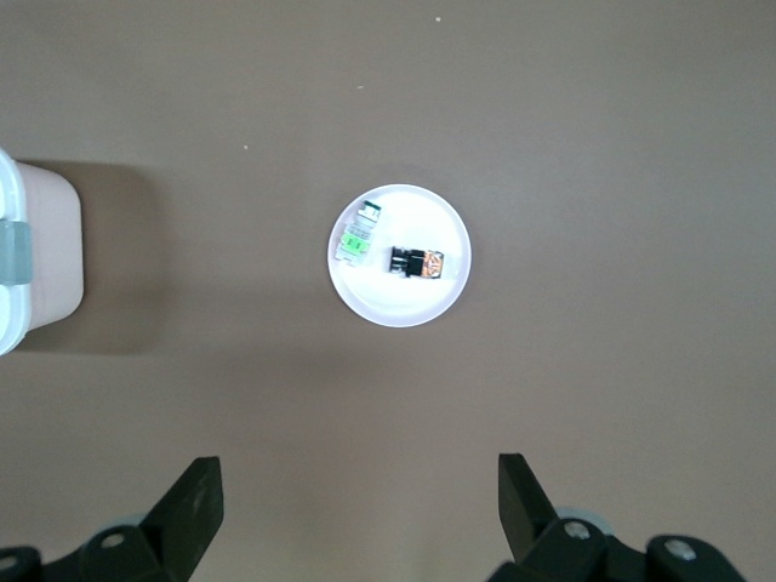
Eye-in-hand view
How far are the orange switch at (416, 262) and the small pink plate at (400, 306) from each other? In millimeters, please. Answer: Looks like 63 mm.
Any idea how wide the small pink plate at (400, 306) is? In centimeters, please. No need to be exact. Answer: I'd say 19 cm.
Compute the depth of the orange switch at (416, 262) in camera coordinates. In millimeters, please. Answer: About 616 mm from the camera.
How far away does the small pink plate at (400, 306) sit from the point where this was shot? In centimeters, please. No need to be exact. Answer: It's 63 cm away.
